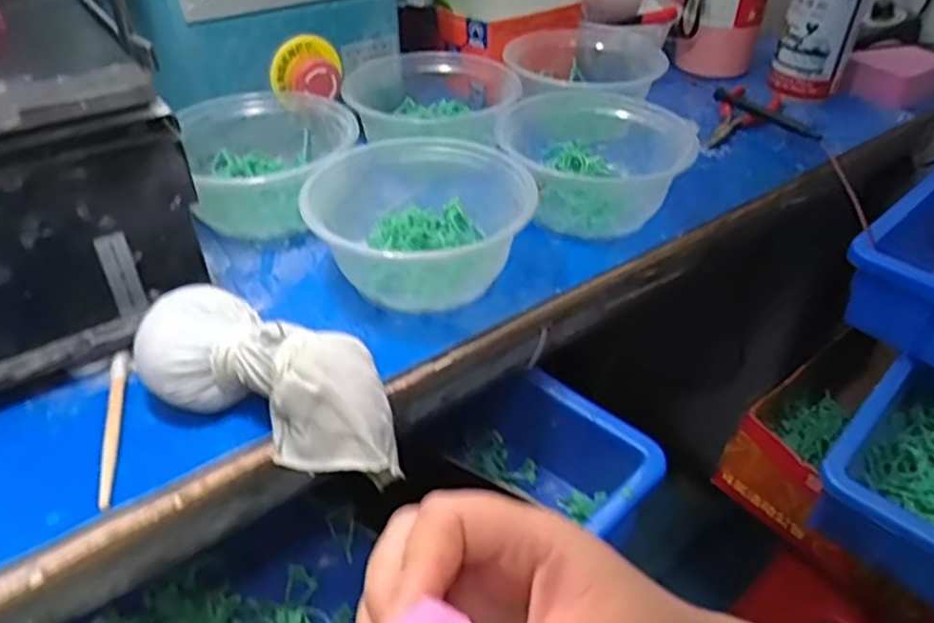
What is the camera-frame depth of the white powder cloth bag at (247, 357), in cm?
33.5
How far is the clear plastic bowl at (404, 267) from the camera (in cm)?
42.7
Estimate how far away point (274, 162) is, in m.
0.459
